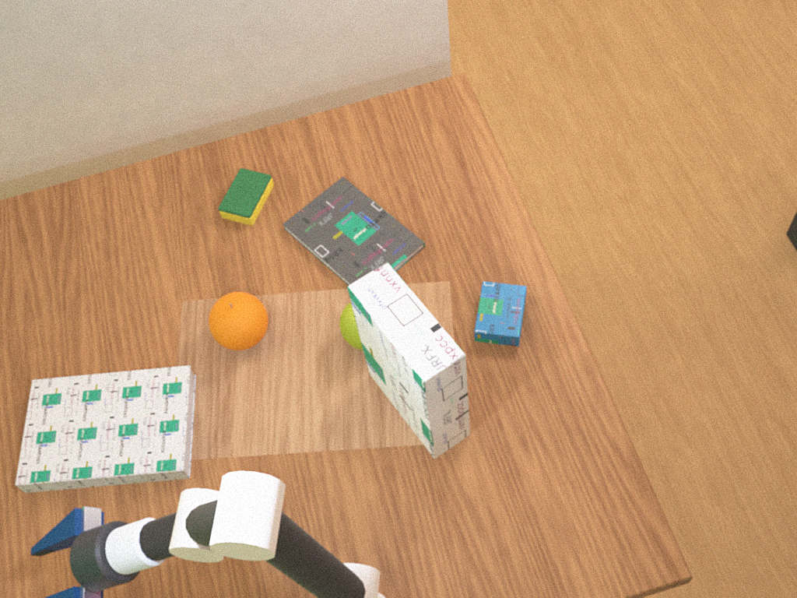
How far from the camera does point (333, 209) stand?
145.8 cm

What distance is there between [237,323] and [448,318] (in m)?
0.301

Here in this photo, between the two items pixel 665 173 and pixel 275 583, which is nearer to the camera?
pixel 275 583

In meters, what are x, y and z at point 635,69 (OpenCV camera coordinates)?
(0.681, -0.659, 2.691)

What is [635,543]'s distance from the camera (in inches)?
45.89

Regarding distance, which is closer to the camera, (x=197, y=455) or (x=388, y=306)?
(x=388, y=306)

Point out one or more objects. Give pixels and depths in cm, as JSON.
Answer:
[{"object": "box", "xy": [412, 359], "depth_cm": 106.2}]

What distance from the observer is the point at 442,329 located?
42.47 inches

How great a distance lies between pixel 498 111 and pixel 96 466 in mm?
1735

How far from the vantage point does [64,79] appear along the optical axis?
153.8 cm

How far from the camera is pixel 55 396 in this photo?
4.297ft

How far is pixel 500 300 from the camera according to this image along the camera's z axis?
1330 mm

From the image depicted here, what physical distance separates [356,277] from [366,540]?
392mm

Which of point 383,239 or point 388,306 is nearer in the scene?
point 388,306

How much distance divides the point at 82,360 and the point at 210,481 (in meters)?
0.286

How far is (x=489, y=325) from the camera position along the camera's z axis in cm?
131.0

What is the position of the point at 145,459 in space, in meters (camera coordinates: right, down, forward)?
(-0.338, 0.214, 1.249)

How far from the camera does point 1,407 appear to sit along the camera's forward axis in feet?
4.408
